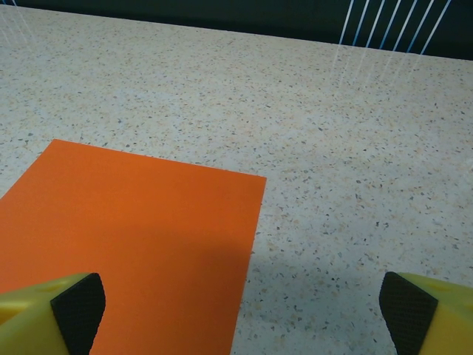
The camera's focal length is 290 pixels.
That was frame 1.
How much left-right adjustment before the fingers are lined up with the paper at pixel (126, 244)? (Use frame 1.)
8 cm left
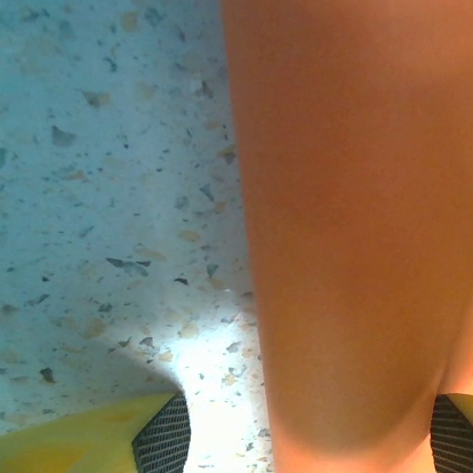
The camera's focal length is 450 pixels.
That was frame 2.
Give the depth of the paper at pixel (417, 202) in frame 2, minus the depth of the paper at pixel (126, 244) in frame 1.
-11 cm
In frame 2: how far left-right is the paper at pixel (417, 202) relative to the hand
2 cm right
